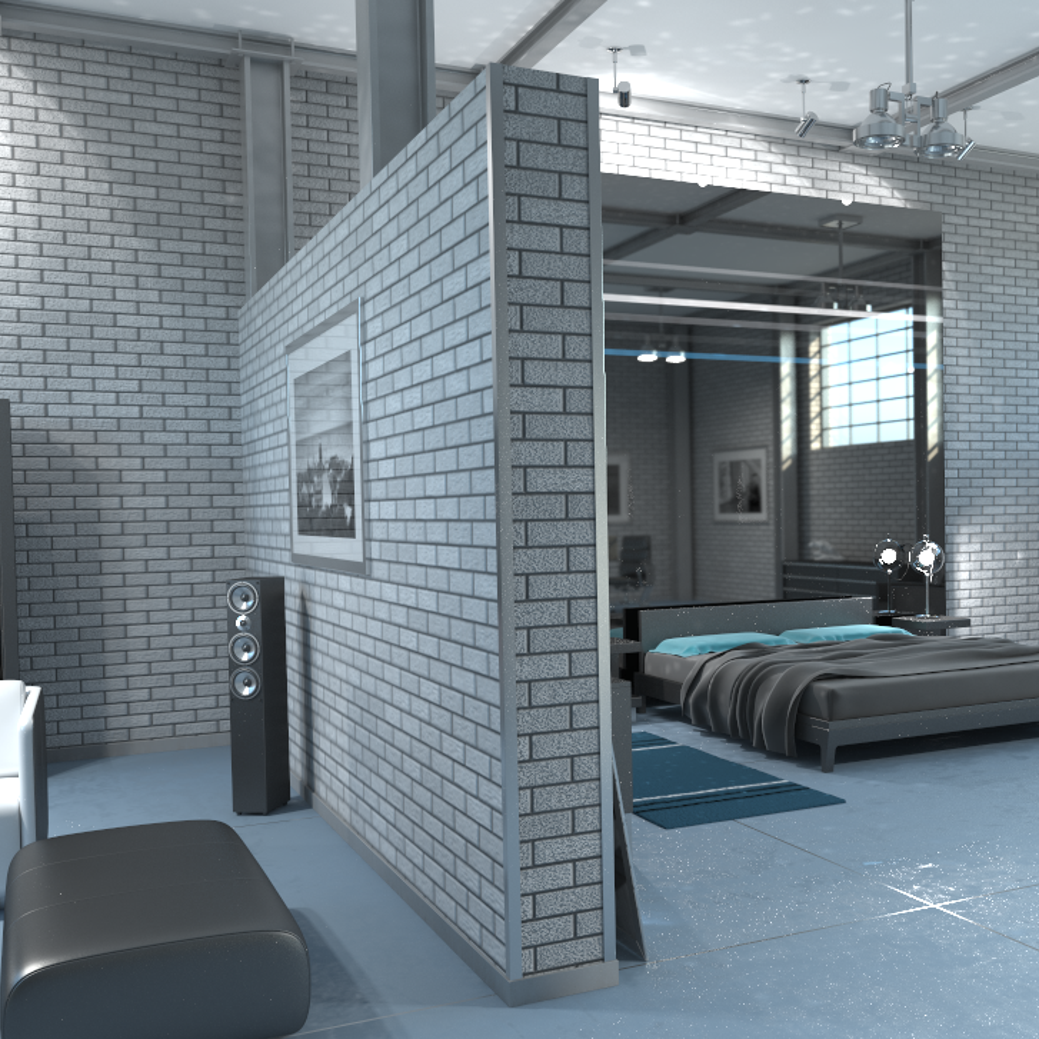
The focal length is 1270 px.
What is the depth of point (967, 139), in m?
8.56
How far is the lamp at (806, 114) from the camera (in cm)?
802.5
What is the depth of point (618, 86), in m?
7.35
